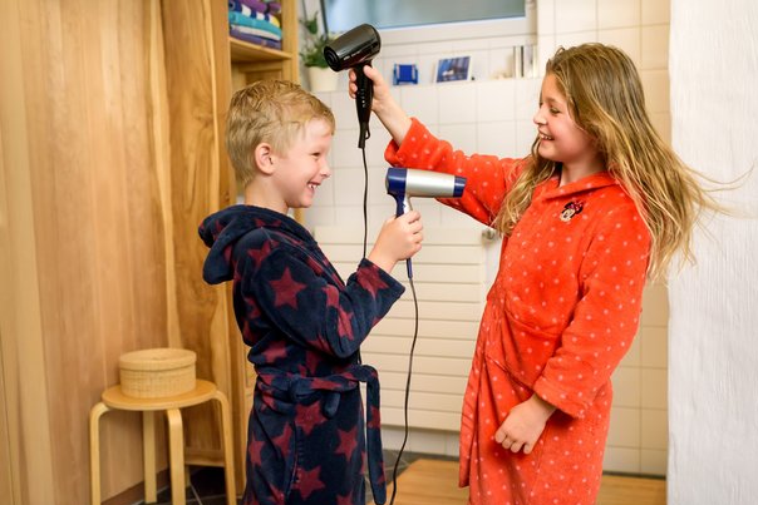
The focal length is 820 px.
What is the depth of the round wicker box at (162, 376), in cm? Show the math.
Opposite edges: (119, 373), (196, 373)
Physical span ≈ 23.8 cm
Apparent span = 196 - 119 = 77 px
Distance = focal length · physical span / apparent span = 820 · 23.8 / 77 = 253.5 cm
